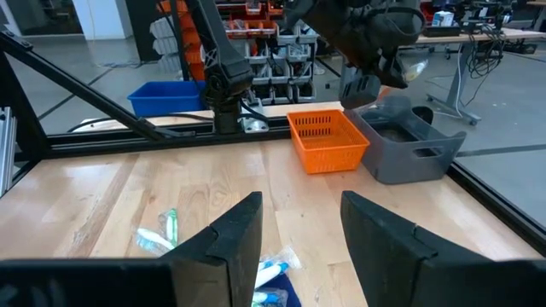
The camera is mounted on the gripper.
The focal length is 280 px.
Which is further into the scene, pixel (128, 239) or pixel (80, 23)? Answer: pixel (80, 23)
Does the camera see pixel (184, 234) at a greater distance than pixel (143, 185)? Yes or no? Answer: No
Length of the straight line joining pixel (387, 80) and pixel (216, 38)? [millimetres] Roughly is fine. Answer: About 296 millimetres, straight-line.
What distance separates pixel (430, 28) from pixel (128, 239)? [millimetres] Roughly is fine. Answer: It comes to 2519 millimetres.
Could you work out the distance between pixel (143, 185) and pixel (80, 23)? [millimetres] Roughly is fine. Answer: 5760 millimetres
